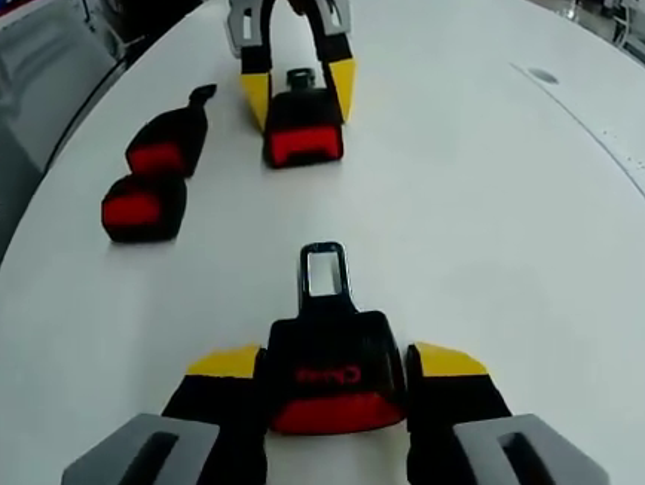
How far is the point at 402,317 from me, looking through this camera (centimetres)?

13.9 centimetres

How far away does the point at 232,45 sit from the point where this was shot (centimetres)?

19.7 centimetres

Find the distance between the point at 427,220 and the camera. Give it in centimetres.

17.1 centimetres

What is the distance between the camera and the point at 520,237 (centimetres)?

15.7 centimetres

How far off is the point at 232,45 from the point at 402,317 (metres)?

0.219 metres

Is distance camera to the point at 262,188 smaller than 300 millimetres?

Yes

